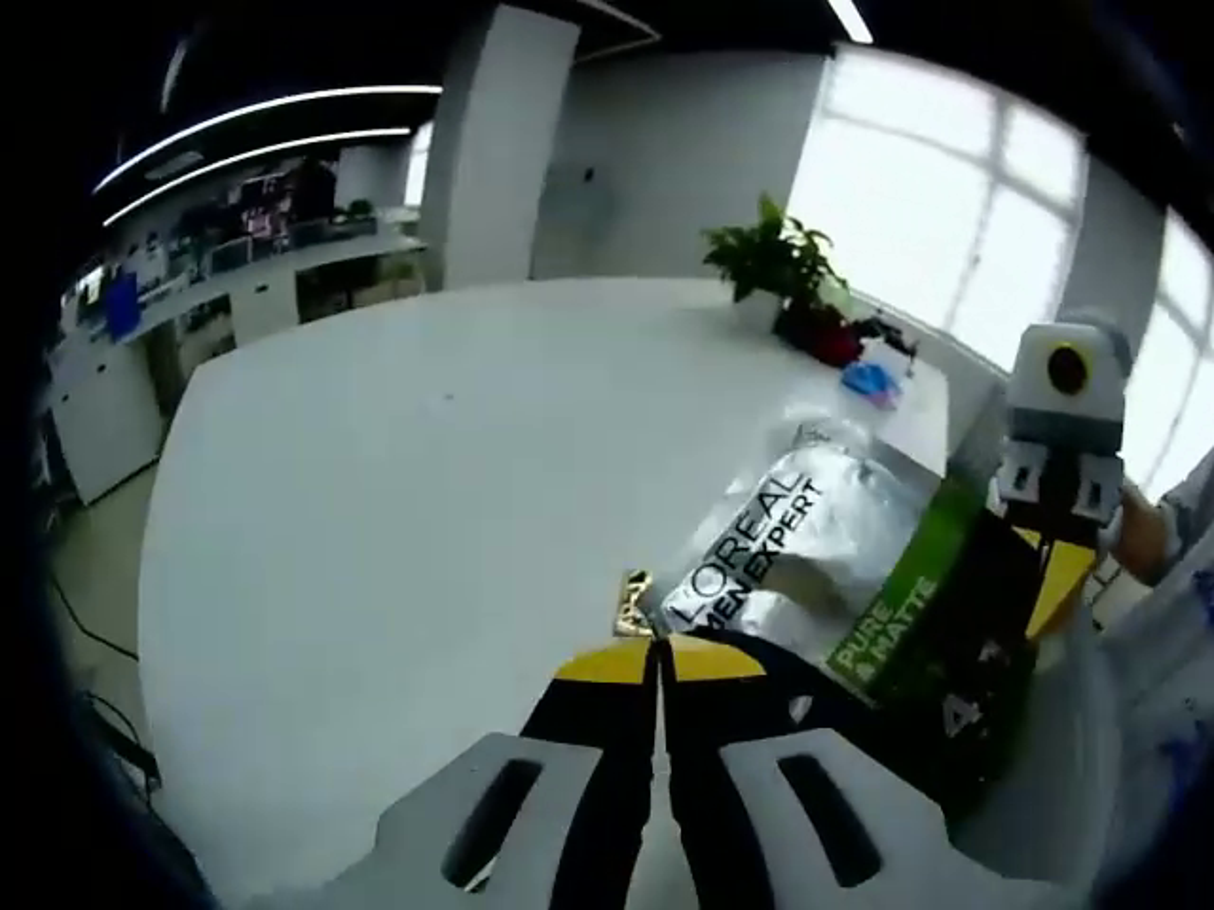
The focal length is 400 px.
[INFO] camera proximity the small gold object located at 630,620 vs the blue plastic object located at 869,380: the small gold object
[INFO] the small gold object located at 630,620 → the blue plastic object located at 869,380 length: 782 millimetres
